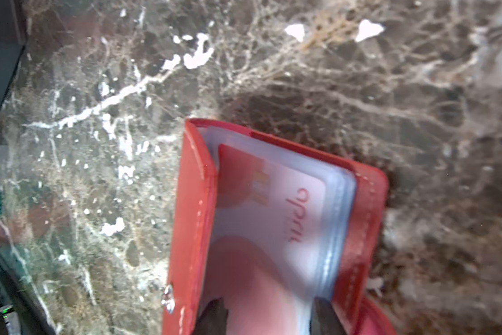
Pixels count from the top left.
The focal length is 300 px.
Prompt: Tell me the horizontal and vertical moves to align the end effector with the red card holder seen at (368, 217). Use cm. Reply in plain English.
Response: The offset is 3.3cm right and 2.5cm up.

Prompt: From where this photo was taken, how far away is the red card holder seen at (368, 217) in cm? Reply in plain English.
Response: 9.5cm.

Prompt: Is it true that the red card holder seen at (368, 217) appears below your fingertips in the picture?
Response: No.

